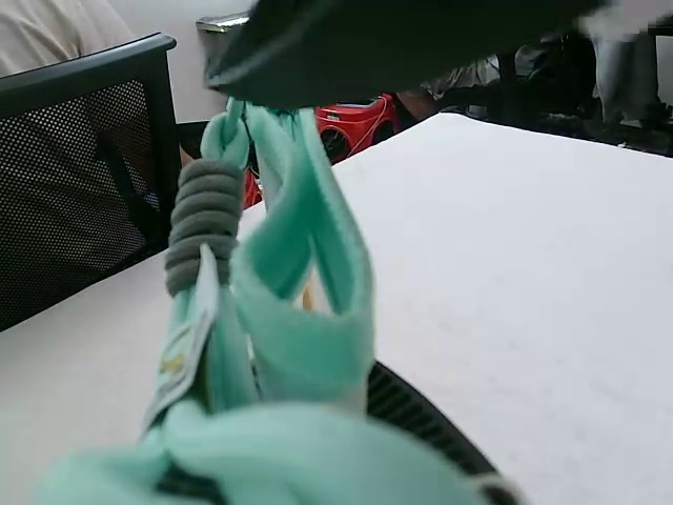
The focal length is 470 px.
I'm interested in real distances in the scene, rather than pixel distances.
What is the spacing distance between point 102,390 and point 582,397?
0.300m

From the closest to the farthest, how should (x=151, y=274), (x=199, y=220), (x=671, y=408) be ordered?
(x=199, y=220) → (x=671, y=408) → (x=151, y=274)

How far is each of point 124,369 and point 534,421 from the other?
26.5 centimetres

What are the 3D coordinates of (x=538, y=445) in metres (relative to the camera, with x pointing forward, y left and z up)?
(0.257, -0.109, -0.104)

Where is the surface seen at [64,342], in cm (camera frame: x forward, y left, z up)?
(35.5, 20.3, -6.7)

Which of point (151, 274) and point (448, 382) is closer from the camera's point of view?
point (448, 382)

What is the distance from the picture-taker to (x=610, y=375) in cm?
28.6

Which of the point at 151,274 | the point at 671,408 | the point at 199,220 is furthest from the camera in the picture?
the point at 151,274

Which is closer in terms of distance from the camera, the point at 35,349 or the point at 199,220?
the point at 199,220

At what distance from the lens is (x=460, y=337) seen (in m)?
0.317

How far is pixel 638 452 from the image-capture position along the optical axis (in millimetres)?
247

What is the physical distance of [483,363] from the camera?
30.0 cm

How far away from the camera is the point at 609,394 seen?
10.86 inches

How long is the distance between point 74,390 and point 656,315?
0.393 metres

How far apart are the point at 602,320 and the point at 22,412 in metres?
0.388

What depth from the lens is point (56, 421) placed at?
0.302m

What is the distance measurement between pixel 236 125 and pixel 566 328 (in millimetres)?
255

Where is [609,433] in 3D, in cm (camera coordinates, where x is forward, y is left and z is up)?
(25.8, -14.7, -9.8)

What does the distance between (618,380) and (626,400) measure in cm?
1.4

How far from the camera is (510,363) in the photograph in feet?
0.982

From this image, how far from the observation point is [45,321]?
0.377 m

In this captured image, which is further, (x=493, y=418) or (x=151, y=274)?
(x=151, y=274)

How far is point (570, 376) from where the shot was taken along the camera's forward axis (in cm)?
28.8
